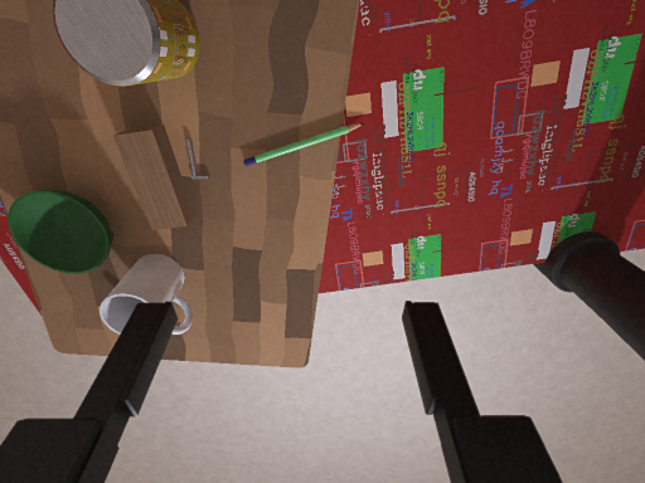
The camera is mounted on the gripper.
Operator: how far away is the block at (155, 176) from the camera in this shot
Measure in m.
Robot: 0.376 m
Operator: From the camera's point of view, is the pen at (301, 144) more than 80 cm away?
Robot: no
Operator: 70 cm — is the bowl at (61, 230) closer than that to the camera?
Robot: yes
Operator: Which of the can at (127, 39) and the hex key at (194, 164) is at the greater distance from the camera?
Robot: the hex key
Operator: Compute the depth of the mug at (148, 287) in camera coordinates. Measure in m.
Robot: 0.402 m
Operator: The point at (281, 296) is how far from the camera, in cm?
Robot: 49.9 cm
